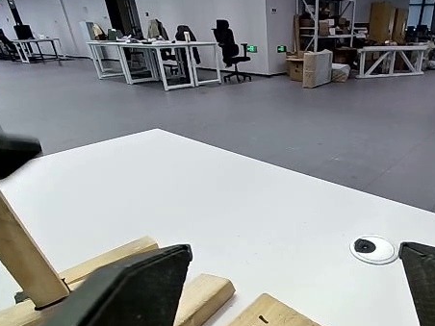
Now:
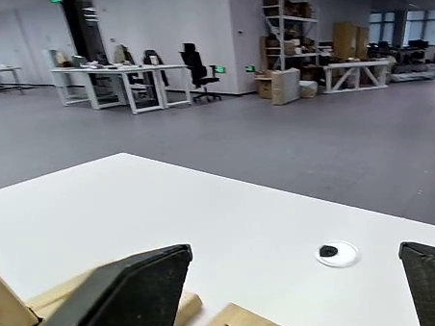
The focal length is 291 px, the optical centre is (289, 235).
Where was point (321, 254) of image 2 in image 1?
[357, 248]
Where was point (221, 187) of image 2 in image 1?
[253, 170]
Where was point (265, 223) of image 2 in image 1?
[297, 211]
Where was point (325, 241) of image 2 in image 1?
[360, 235]
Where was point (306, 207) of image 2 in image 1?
[341, 197]
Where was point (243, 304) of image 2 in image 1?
[277, 296]
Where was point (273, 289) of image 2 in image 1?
[306, 283]
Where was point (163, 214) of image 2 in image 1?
[194, 195]
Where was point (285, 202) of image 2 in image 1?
[319, 190]
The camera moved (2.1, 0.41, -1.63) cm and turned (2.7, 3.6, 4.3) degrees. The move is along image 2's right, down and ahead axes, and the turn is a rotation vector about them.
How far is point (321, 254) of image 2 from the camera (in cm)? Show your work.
Match in image 1: (357, 248)
Lens distortion: small
With the camera's turn undone = (357, 248) rotated by (-2.7, -3.6, -4.3) degrees = (339, 257)
Shift in x = 339 − 321 = 18 px
Pixels from centre = 339 − 289 = 50 px
Depth = (focal length × move right − pixels from centre × move ahead) / shift = (291 × 2.1 − 50 × (-1.63)) / 18 = (611.1 − (-81.5)) / 18 = 692.6 / 18 = 38.5 cm
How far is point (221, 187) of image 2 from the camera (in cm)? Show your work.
Match in image 1: (253, 170)
Lens distortion: small
With the camera's turn undone = (253, 170) rotated by (-2.7, -3.6, -4.3) degrees = (230, 187)
Shift in x = 230 − 221 = 9 px, too small to triangulate
Estimated depth ≈ 58.4 cm
